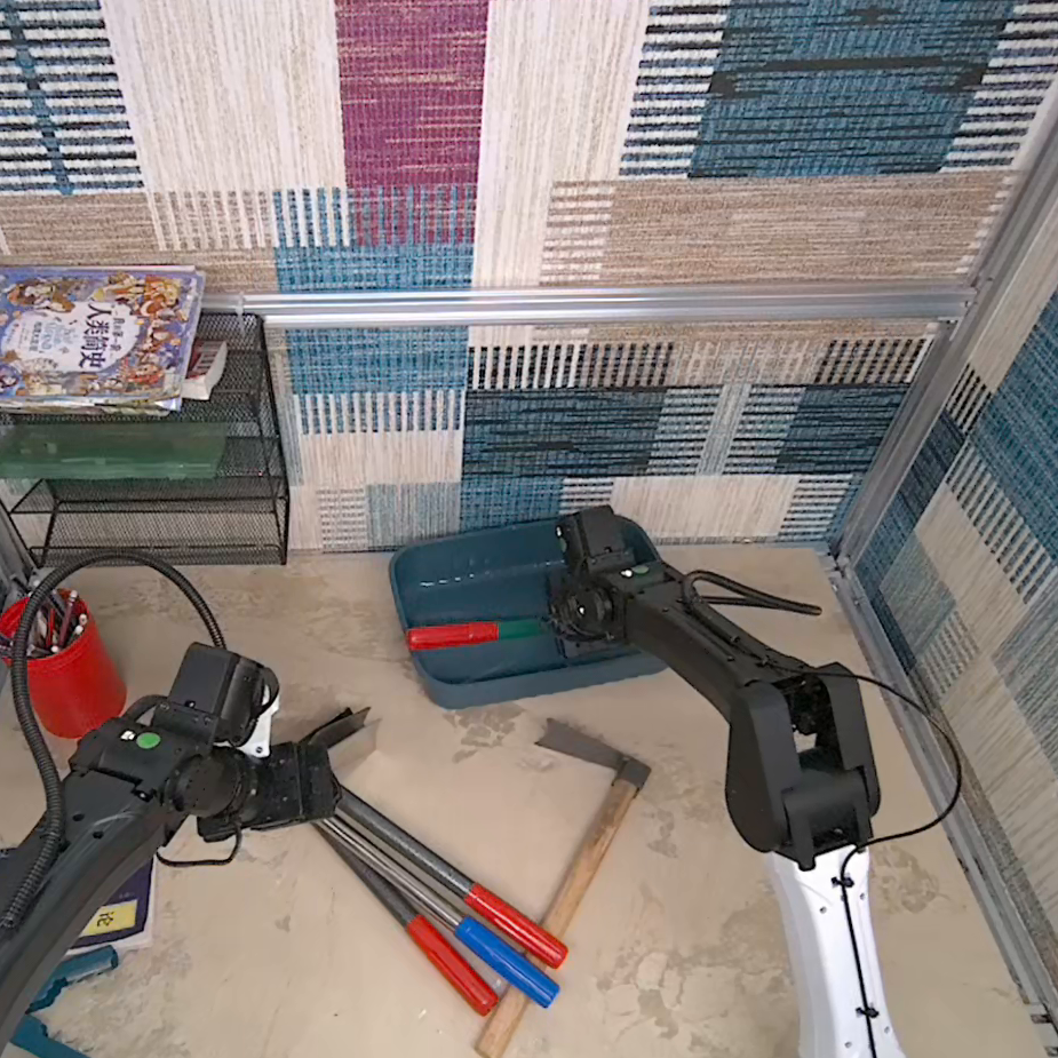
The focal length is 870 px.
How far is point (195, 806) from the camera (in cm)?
59.3
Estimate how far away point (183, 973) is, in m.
0.873
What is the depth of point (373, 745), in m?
1.033
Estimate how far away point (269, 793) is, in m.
0.722
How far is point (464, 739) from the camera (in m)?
1.045
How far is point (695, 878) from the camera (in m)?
0.933
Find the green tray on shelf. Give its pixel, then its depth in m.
(23, 450), 1.010 m
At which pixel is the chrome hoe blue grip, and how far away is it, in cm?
(507, 961), 82.4 cm
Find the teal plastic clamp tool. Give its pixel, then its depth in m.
(32, 1033), 0.820 m
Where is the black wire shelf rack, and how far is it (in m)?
(71, 523), 1.211 m
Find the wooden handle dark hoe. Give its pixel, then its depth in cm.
(631, 774), 98.5 cm
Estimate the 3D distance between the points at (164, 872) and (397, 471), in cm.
58.6
